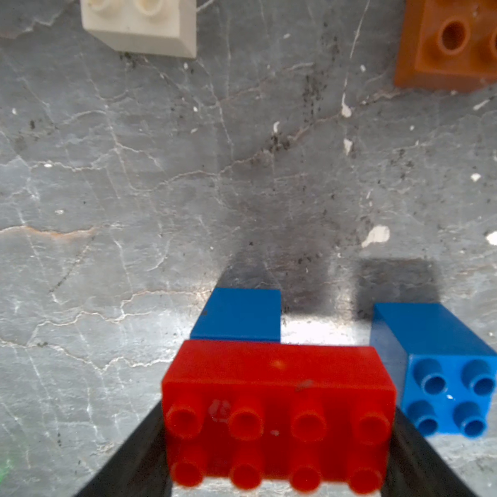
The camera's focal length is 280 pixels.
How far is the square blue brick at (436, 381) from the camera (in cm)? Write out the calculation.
True span ≈ 4.9 cm
Edges: (436, 433), (438, 304)
Apparent span = √((438 - 436)² + (433 - 304)²) = 129 px
Distance from the camera = focal length · true span / apparent span = 280 · 4.9 / 129 = 10.6 cm
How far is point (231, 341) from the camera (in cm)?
9.3
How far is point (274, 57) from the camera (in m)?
0.11
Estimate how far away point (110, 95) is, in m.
0.11
